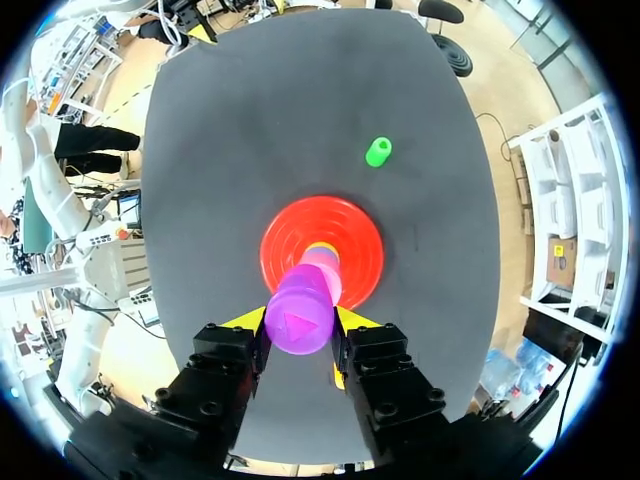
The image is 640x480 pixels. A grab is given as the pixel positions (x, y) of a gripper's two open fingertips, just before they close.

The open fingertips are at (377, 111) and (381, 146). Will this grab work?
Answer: No

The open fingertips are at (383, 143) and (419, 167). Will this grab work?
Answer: No

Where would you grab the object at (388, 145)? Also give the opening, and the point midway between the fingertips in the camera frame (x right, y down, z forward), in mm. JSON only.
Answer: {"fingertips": [[362, 146], [391, 163]], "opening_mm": 46, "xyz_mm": [94, -108, 264]}

